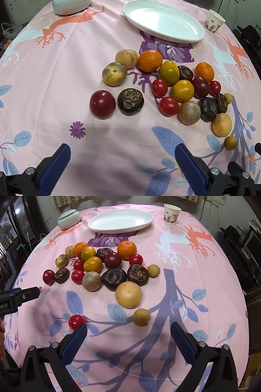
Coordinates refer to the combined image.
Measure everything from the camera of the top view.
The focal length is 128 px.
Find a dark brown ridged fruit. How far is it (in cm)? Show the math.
Location: (131, 101)
Edge pixels: (126, 88), (135, 114)
Size in the image = sqrt((135 - 126)^2 + (114 - 88)^2) = 28 px
Actual size: about 4.1 cm
Distance = focal length * actual size / size in the image = 128 * 4.1 / 28 = 18.7 cm
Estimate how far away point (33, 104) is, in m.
0.193
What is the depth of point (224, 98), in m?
0.200
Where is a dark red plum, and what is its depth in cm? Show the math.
Location: (102, 104)
Edge pixels: (102, 90), (102, 119)
Size in the image = 119 - 90 = 29 px
Actual size: about 4.1 cm
Distance = focal length * actual size / size in the image = 128 * 4.1 / 29 = 18.1 cm
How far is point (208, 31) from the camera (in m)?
0.330
